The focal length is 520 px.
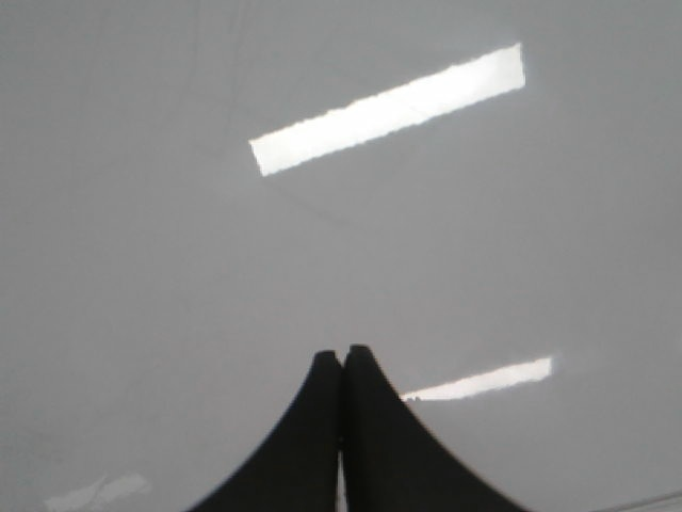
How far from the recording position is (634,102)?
363 millimetres

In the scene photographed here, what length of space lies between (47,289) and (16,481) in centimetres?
13.5

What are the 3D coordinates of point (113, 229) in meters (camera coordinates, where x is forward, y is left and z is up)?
(0.404, 0.178, 0.012)

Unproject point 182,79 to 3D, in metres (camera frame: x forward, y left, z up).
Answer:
(0.428, 0.133, 0.135)

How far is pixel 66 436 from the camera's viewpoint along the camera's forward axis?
0.367 m

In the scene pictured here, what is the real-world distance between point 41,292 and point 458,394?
0.316m

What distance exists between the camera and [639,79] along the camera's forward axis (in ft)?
1.200

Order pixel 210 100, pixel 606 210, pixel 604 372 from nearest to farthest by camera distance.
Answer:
pixel 604 372 < pixel 606 210 < pixel 210 100

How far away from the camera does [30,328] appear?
39.3 centimetres

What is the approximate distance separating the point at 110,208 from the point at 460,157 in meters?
0.270

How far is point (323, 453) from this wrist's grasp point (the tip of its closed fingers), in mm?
43

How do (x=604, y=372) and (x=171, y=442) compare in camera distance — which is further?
(x=171, y=442)

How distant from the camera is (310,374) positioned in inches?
3.93

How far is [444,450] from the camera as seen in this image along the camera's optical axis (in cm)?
7.5

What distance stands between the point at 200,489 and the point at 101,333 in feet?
0.434

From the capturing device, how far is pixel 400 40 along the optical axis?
0.403 meters

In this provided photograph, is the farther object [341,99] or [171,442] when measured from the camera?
[341,99]

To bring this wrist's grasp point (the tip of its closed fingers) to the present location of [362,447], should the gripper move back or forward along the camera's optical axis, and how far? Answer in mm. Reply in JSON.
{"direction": "back", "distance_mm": 41}

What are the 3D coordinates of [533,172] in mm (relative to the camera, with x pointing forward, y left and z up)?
(362, -130, 50)

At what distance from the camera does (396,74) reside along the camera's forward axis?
396 millimetres

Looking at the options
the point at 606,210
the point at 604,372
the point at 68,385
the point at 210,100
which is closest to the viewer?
the point at 604,372

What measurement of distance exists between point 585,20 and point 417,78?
0.127 metres

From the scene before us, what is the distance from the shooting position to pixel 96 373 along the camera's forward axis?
375 mm

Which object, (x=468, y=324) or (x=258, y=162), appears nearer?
(x=468, y=324)

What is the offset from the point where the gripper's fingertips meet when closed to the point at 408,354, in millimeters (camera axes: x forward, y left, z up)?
(226, -41, -40)

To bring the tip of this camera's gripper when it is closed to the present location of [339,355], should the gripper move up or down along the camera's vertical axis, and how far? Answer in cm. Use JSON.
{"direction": "down", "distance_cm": 3.9}

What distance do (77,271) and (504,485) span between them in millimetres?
335
